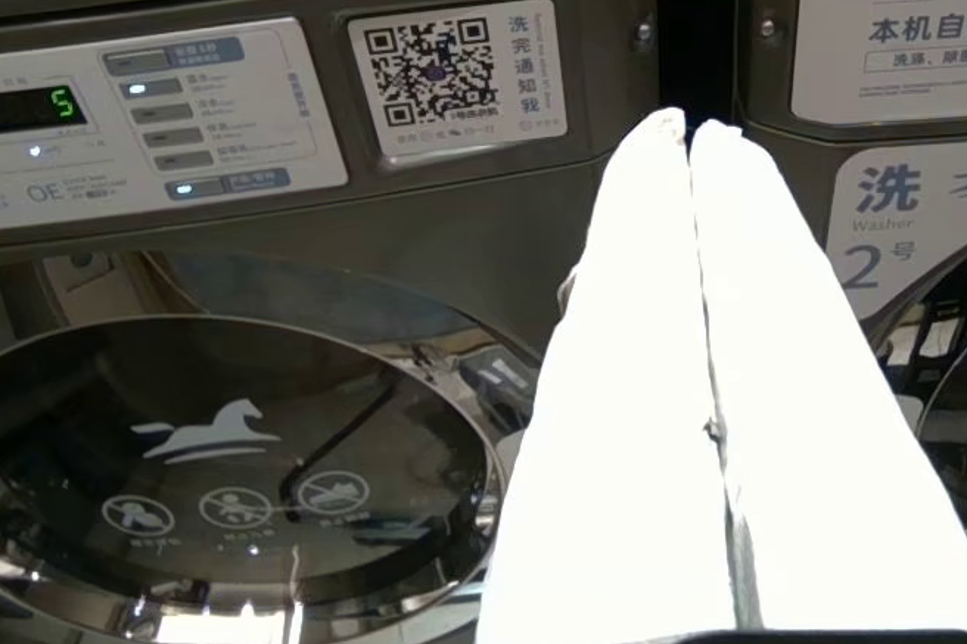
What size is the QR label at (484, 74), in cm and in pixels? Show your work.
Physical span ≈ 10.0 cm
Edges: (366, 89), (559, 65)
Span in pixels = √((559 − 366)² + (89 − 65)²) = 194 px
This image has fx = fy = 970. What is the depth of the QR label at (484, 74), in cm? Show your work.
Depth = focal length × physical span / span in pixels = 970 × 10.0 / 194 = 50.0 cm
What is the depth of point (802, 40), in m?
0.51
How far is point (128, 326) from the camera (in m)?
0.61
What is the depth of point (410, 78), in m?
0.50
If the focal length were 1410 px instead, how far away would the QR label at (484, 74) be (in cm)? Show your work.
Depth = focal length × physical span / span in pixels = 1410 × 10.0 / 194 = 72.7 cm
